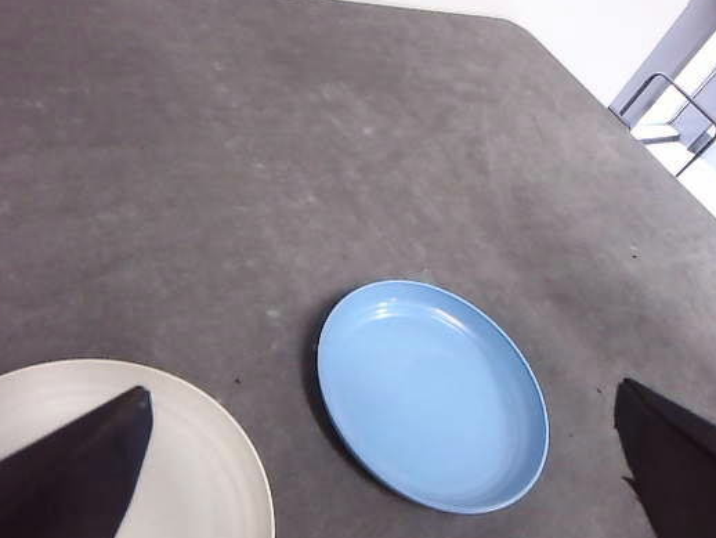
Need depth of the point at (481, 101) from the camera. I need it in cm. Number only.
88.7
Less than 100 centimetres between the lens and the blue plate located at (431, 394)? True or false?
true
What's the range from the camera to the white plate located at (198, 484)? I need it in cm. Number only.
39.4
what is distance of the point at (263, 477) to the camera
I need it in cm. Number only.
38.9
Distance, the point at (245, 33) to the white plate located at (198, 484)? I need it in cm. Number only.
54.2
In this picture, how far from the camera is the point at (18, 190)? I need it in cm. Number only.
47.9
